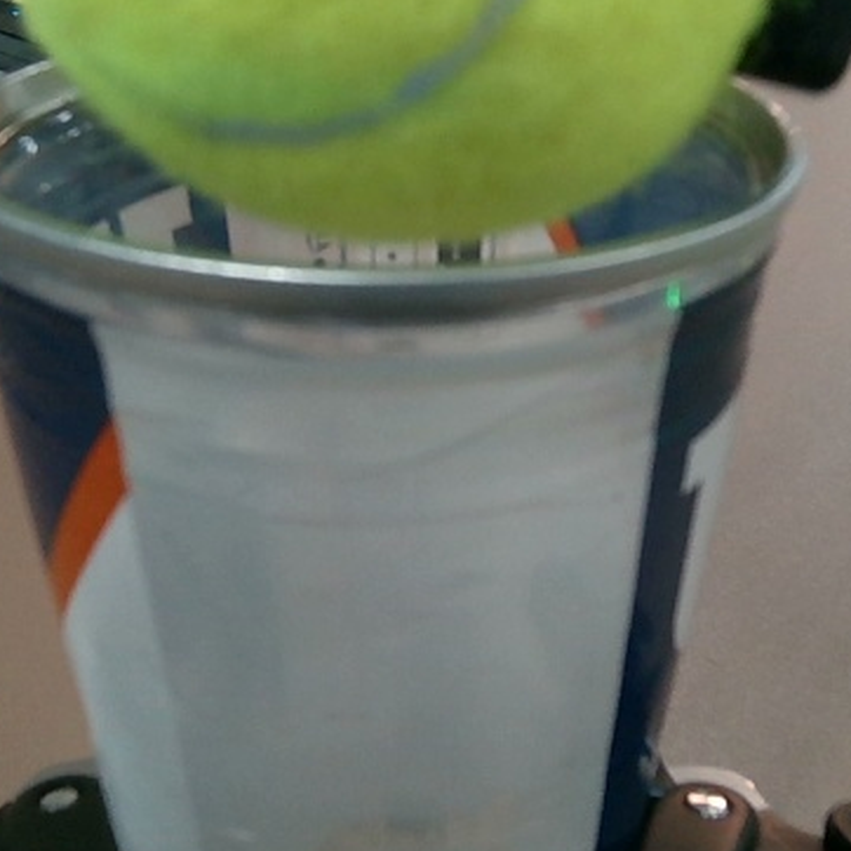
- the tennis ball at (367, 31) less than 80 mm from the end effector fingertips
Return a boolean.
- False
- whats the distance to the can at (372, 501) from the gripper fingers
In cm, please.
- Distance is 10.1 cm.
